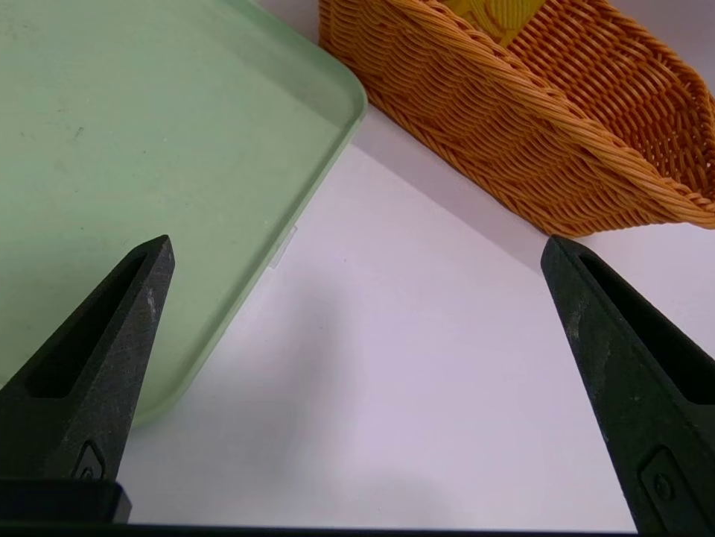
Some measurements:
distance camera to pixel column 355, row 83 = 31.3 cm
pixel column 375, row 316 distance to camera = 24.6 cm
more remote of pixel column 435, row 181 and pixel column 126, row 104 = pixel column 435, row 181
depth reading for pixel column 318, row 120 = 29.6 cm
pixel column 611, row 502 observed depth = 25.8 cm
